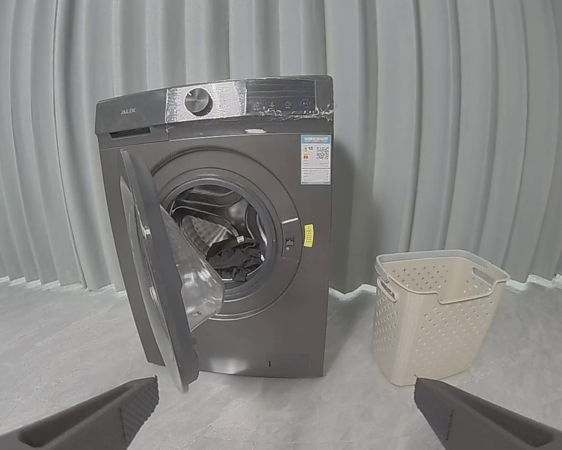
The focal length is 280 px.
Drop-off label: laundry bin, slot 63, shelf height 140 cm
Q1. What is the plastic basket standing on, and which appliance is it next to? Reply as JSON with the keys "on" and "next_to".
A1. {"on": "floor", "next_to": "washing machine"}

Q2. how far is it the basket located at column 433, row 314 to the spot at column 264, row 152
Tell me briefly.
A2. About 0.594m, straight-line.

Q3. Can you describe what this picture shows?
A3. A dark grey front-loading washing machine with its door open and dark fabric inside stands beside a cream laundry basket, in front of a pale curtain, with two gripper fingers at the bottom edges.

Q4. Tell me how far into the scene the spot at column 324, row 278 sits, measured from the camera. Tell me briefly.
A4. 0.682m from the camera.

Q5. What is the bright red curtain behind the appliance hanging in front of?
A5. The curtain is not bright red but a pale grey, and what lies behind it can't be seen.

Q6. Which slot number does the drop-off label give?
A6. Slot 63

